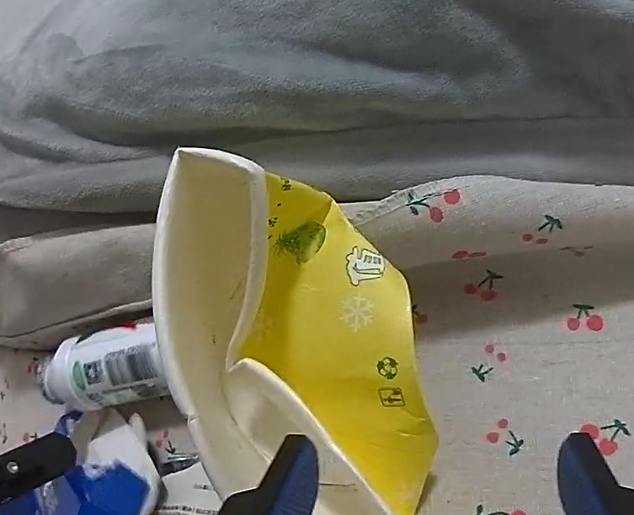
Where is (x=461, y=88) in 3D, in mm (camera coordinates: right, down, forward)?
(46, -57, 163)

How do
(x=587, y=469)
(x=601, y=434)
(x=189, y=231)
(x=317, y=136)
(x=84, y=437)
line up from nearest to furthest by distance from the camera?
(x=587, y=469)
(x=189, y=231)
(x=601, y=434)
(x=317, y=136)
(x=84, y=437)

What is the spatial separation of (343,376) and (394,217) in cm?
6.1

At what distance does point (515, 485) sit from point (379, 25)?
0.531 ft

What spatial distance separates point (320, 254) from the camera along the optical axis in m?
0.142

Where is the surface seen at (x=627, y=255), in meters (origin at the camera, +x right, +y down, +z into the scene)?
(0.118, -0.003, 0.175)

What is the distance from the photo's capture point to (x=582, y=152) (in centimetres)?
16.5

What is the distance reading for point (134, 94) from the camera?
19.2 cm

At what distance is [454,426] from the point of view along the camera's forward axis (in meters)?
0.173

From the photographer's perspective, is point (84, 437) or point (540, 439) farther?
point (84, 437)

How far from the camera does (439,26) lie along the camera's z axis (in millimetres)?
157

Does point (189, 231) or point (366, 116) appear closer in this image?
point (189, 231)

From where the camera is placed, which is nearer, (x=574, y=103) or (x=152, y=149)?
(x=574, y=103)

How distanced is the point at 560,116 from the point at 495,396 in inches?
4.06

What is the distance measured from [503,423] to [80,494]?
0.163m

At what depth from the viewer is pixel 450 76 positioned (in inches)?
6.41

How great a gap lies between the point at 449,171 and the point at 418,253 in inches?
1.20

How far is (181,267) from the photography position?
12.4 centimetres

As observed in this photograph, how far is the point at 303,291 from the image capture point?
0.141 metres

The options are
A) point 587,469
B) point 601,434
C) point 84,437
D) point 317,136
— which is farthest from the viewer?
point 84,437

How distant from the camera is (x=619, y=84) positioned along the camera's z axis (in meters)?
0.150

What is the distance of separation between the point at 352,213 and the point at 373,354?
6.0 centimetres

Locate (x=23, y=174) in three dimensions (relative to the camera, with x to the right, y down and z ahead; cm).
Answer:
(-13.9, -4.1, 21.3)
